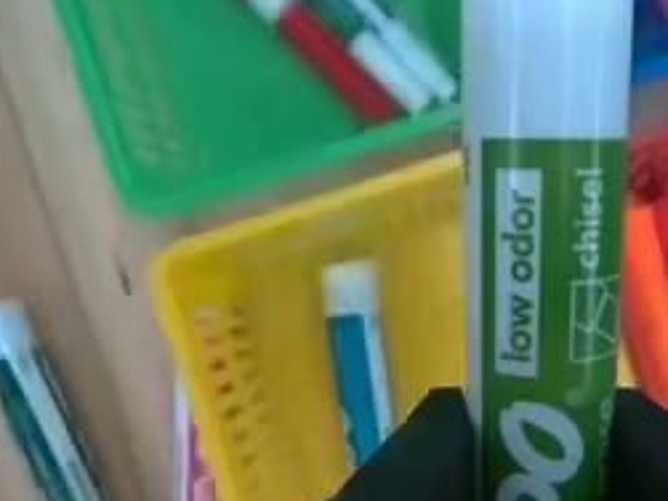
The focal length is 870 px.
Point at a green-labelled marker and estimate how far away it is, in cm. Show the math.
Pixel: (546, 318)
Endpoints: (469, 349), (616, 349)
Apparent size = 616 − 469 = 147 px
True size ≈ 1.5 cm
Depth = focal length × true size ÷ apparent size = 870 × 1.5 ÷ 147 = 8.9 cm
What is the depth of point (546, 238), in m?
0.086
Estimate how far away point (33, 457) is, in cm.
26.1
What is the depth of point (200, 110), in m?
0.276
